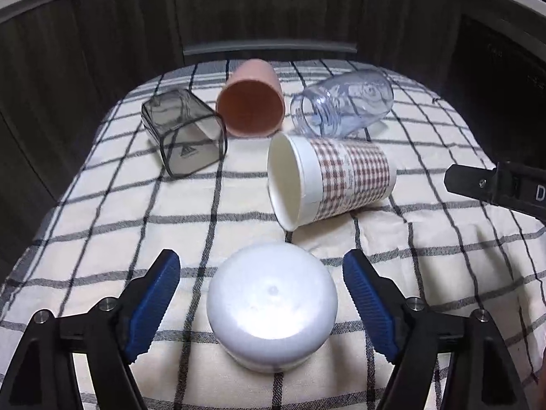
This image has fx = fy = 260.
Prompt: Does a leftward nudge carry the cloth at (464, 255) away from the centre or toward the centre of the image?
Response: toward the centre

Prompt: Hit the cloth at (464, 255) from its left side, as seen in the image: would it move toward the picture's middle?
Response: no

